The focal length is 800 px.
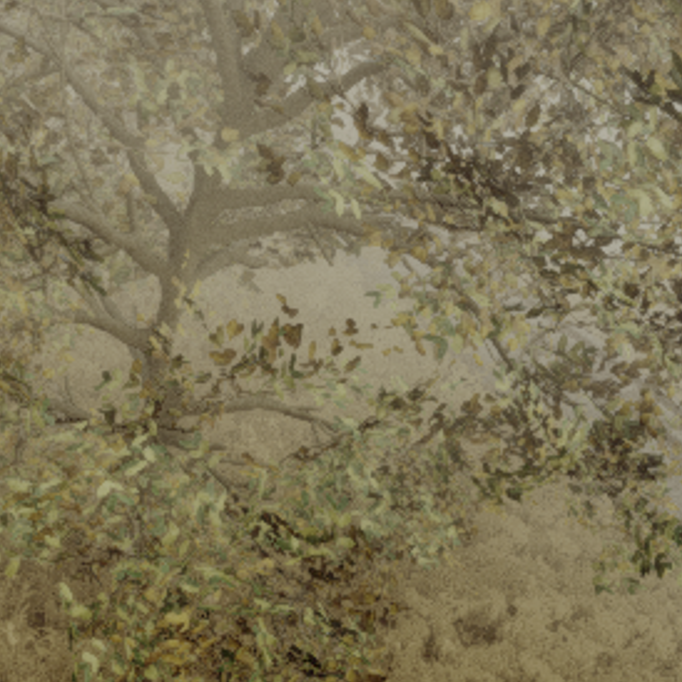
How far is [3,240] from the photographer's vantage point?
17.8 ft

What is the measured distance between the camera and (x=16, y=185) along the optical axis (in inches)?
248

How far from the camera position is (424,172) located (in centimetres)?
459

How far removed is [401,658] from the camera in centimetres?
864

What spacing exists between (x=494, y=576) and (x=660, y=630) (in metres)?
2.38

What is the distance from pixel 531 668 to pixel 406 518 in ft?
8.55

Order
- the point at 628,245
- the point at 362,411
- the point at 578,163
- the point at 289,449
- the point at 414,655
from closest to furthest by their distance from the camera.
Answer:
1. the point at 628,245
2. the point at 578,163
3. the point at 414,655
4. the point at 289,449
5. the point at 362,411

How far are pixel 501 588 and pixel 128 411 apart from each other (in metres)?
6.60

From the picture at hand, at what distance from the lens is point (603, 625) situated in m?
10.0

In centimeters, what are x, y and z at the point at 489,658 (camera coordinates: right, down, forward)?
(183, 389, 919)

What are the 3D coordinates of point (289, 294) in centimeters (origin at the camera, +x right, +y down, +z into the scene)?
(-91, -79, 1589)

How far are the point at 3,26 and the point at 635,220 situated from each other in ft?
18.2

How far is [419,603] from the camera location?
31.1ft

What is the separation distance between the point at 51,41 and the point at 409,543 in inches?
209

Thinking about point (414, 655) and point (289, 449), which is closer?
point (414, 655)

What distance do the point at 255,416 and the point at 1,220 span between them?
21.9ft

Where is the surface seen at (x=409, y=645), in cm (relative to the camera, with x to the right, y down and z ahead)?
(81, 353, 876)

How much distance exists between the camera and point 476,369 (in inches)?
645

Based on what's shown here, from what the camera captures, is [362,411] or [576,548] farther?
[362,411]

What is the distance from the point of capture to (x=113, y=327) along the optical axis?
7.09 meters

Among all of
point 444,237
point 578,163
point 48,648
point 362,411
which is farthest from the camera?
point 444,237

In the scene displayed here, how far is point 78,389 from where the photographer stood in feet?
38.6
